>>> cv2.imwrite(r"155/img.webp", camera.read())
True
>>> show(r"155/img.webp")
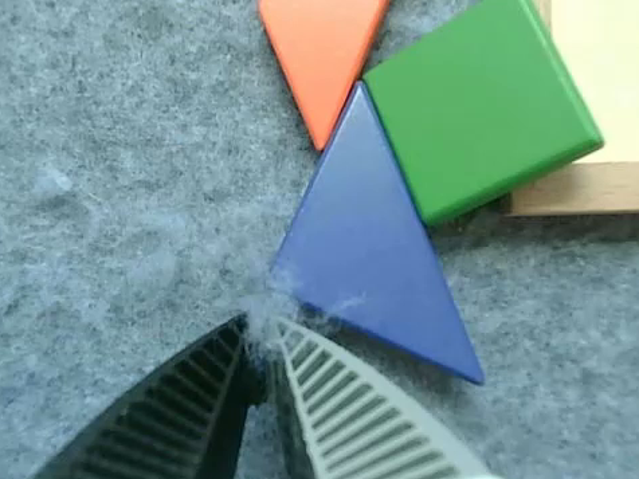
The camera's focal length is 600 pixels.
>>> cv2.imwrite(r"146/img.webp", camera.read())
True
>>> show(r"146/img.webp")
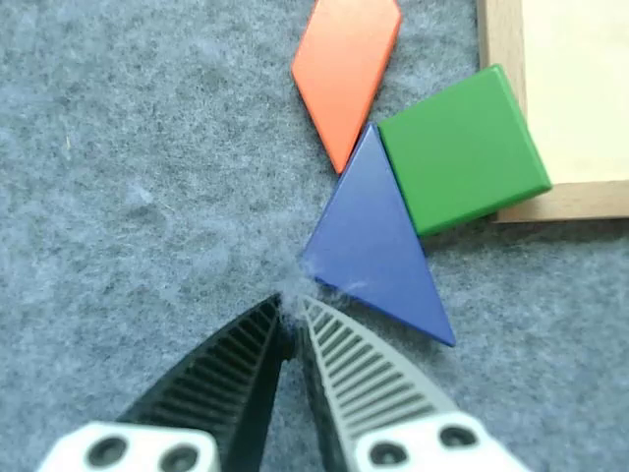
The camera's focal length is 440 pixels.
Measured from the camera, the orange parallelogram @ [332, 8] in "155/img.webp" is 13 centimeters away.
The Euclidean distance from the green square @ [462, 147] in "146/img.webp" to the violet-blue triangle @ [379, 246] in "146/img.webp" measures 3 centimeters.
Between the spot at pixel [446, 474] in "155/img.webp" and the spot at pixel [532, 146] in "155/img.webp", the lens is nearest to the spot at pixel [446, 474] in "155/img.webp".
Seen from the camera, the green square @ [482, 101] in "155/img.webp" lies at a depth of 12 centimeters.
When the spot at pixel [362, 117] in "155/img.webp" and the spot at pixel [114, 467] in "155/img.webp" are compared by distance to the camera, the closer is the spot at pixel [114, 467] in "155/img.webp".
